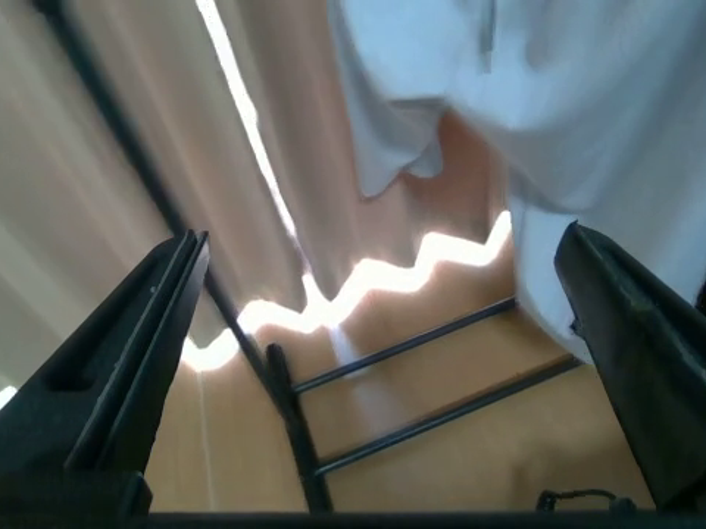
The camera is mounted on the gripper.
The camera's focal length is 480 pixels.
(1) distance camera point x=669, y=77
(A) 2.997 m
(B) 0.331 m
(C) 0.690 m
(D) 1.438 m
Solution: (B)
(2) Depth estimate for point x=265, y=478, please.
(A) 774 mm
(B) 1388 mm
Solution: (A)
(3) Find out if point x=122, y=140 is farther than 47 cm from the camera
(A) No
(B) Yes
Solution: (B)
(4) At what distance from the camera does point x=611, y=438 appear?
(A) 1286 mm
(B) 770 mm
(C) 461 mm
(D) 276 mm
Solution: (B)
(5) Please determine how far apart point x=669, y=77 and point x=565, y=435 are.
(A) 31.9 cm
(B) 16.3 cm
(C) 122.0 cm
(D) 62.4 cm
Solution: (D)
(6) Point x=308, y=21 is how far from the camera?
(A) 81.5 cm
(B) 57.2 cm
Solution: (B)
